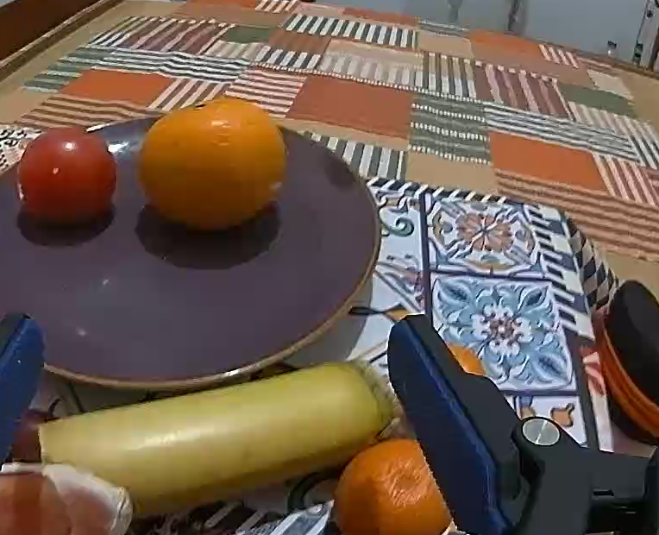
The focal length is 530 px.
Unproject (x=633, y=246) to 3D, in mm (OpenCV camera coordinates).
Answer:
(400, -12, 615)

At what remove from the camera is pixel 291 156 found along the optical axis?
0.944ft

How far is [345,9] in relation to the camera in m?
1.192

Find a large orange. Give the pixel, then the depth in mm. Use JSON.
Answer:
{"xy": [213, 162], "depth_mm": 215}

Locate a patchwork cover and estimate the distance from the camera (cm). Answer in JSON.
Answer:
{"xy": [401, 100], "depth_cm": 83.9}

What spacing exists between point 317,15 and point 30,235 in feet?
3.560

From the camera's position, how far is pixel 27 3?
0.871 m

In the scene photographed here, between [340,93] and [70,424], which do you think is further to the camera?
[340,93]

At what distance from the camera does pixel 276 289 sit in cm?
22.2

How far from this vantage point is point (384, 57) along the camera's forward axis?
976mm

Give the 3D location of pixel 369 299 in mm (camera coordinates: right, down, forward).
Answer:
(18, 15, 243)

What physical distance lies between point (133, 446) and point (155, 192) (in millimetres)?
126

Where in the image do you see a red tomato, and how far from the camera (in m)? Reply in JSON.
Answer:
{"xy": [66, 175], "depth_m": 0.217}

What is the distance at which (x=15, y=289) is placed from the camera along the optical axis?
0.197 m

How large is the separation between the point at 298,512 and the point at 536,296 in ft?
0.507

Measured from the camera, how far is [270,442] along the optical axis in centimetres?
15.1

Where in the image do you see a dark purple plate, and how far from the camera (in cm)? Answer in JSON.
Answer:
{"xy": [142, 298], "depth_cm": 21.2}

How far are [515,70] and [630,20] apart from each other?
4.182 ft

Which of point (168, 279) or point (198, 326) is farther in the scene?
point (168, 279)

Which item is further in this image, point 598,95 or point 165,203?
point 598,95

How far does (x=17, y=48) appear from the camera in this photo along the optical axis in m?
0.881

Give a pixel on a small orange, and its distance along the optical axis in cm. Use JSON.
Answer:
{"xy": [392, 497], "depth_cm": 14.3}
